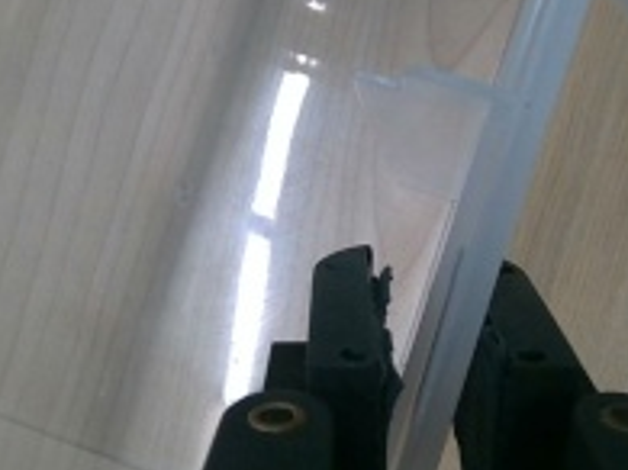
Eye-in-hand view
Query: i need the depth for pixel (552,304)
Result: approx. 169 mm
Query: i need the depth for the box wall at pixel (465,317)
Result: approx. 85 mm
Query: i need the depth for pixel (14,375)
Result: approx. 189 mm
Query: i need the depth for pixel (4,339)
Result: approx. 190 mm
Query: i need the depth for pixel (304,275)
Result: approx. 179 mm
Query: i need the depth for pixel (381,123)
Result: approx. 177 mm
